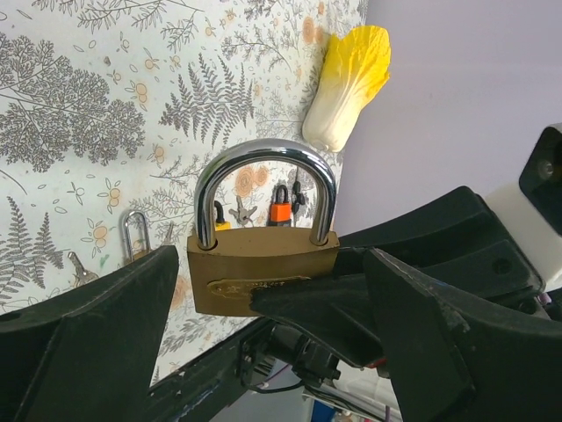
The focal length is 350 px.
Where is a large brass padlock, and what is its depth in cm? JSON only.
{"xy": [234, 261], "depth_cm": 14.6}
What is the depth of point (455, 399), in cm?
7.6
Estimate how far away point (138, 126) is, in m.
0.31
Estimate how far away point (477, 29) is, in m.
0.66
